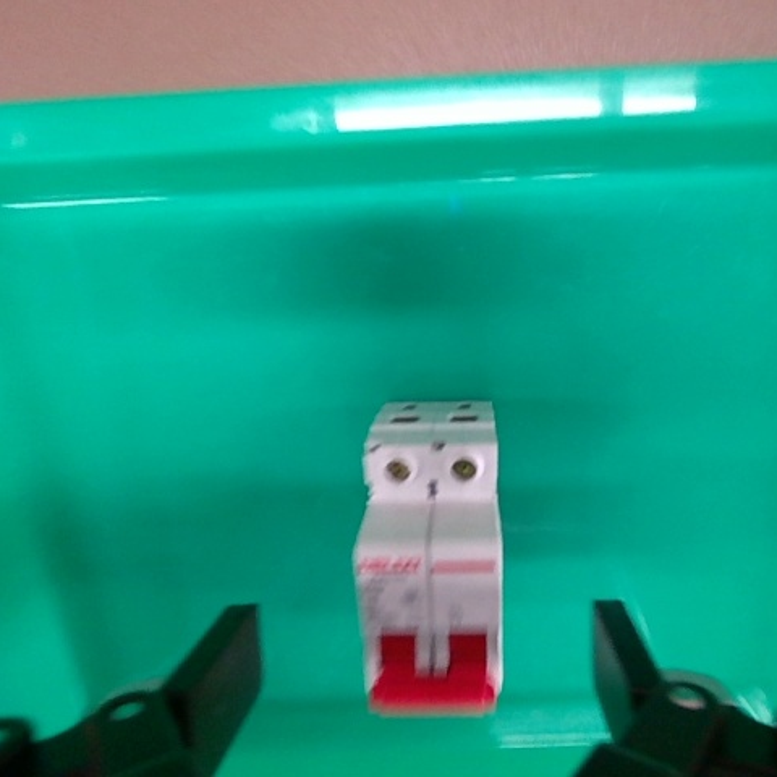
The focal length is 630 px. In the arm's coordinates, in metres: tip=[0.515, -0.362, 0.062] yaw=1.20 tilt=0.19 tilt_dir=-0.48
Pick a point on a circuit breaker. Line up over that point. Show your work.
Circuit breaker: pixel (433, 559)
Spot straight below the gripper: (425, 619)
Error right in the picture ≈ 0.003 m
Error up in the picture ≈ 0.020 m
Picture right, in the arm's axes = (cos(yaw), sin(yaw)) = (cos(1.20), sin(1.20)) = (0.362, 0.932)
Picture up, in the arm's axes = (-sin(yaw), cos(yaw)) = (-0.932, 0.362)
Move = error right × picture right + error up × picture up = 0.003 × (0.362, 0.932) + 0.020 × (-0.932, 0.362) = (-0.018, 0.010) m
New position = tip + move = (0.515, -0.362) + (-0.018, 0.010) = (0.497, -0.352) m
Distance to move = √((-0.018)² + 0.010²) = 0.021 m
Lined up already (within 0.02 m)? 0.021 ≥ 0.02, so no
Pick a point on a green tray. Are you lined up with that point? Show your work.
Green tray: pixel (755, 324)
Spot straight below the gripper: (425, 619)
Error right in the picture ≈ 0.104 m
Error up in the picture ≈ 0.065 m
Picture right, in the arm's axes = (cos(yaw), sin(yaw)) = (cos(1.20), sin(1.20)) = (0.362, 0.932)
Picture up, in the arm's axes = (-sin(yaw), cos(yaw)) = (-0.932, 0.362)
Move = error right × picture right + error up × picture up = 0.104 × (0.362, 0.932) + 0.065 × (-0.932, 0.362) = (-0.023, 0.120) m
New position = tip + move = (0.515, -0.362) + (-0.023, 0.120) = (0.492, -0.242) m
Distance to move = √((-0.023)² + 0.120²) = 0.122 m
Lined up (within 0.02 m)? 0.122 ≥ 0.02, so no
